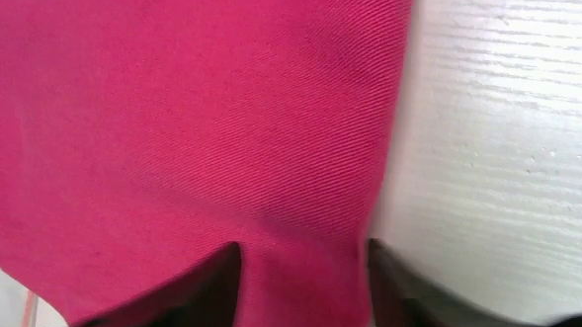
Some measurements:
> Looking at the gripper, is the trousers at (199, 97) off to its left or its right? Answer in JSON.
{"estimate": "left"}
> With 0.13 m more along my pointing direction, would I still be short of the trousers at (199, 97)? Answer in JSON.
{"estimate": false}
